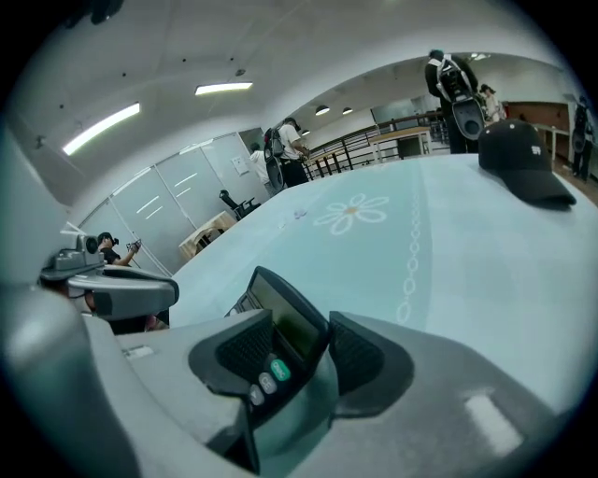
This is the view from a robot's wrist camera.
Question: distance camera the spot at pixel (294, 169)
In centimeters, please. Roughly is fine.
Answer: 160 cm

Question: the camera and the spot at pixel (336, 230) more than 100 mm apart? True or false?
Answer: True

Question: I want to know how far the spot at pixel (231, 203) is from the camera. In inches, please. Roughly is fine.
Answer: 100 in

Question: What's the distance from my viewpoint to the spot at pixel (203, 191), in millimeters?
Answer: 2463 mm

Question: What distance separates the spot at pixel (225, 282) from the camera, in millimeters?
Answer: 250 mm

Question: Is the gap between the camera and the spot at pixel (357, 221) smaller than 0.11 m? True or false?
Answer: False

